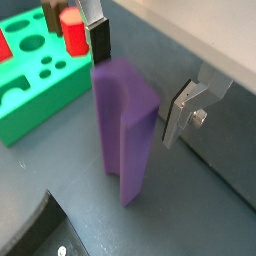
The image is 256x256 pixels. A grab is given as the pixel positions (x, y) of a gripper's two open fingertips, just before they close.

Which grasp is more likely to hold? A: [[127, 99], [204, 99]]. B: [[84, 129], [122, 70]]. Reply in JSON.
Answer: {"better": "B", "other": "finger_hits_object"}

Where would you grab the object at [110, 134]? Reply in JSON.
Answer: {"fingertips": [[80, 117], [165, 115]]}

